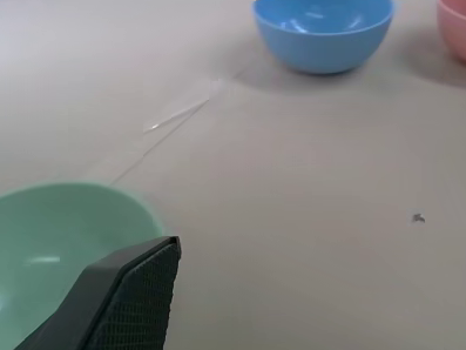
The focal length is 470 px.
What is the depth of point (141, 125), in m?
0.394
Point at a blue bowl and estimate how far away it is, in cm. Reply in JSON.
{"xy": [310, 22], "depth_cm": 47.8}
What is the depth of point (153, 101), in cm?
41.9
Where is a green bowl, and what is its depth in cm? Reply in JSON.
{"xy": [0, 267], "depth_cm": 26.5}
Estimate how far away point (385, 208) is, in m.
0.310
